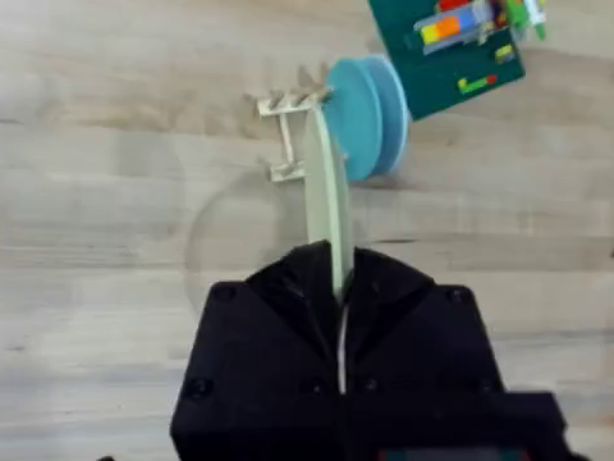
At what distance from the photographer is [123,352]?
47.4 cm

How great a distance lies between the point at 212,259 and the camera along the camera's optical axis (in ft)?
1.605

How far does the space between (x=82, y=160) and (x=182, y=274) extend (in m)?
0.144

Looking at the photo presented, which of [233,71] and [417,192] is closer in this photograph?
[233,71]

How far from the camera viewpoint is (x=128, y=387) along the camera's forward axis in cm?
47.6

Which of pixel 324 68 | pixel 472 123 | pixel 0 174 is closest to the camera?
pixel 0 174

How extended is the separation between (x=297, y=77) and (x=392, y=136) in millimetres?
147

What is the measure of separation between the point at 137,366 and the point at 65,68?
11.65 inches

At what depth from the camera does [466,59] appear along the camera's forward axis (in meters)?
0.535

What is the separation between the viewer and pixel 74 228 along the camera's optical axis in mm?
463

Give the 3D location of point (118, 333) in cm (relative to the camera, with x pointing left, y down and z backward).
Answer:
(18.4, 10.1, -47.3)

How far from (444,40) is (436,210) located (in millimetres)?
186

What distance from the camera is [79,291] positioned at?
46.5cm

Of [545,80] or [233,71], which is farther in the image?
[545,80]

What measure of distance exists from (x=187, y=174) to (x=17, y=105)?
0.162 m

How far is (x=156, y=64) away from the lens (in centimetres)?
47.3

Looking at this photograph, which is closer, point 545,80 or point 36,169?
point 36,169

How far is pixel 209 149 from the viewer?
485 millimetres

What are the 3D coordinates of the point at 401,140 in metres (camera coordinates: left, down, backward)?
(-0.083, -0.080, -0.407)

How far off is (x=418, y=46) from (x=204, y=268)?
312 mm

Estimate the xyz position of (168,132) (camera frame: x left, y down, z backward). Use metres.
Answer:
(0.138, -0.098, -0.477)

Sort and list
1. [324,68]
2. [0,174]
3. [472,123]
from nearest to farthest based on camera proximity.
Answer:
1. [0,174]
2. [324,68]
3. [472,123]

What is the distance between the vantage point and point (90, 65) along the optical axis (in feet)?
1.512
